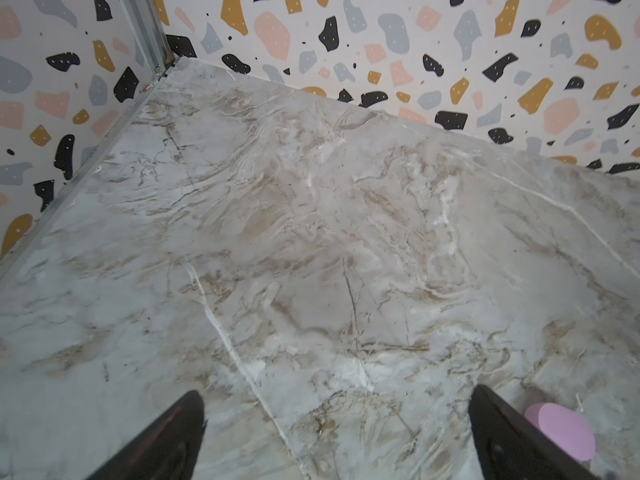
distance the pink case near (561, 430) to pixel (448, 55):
475 millimetres.
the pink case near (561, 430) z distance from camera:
239 millimetres.
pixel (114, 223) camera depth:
326 millimetres.
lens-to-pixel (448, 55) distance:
418 millimetres.
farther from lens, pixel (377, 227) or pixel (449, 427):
Pixel (377, 227).
